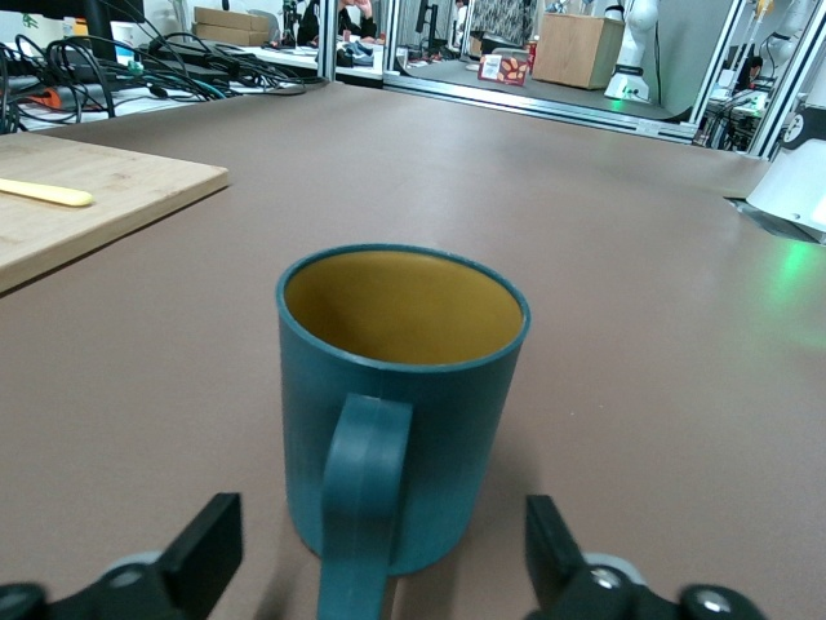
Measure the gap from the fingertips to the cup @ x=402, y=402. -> 5 centimeters
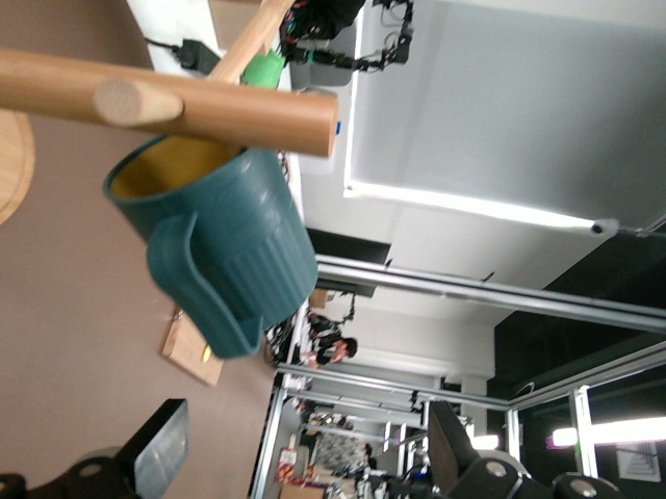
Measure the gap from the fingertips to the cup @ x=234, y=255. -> 7 centimeters
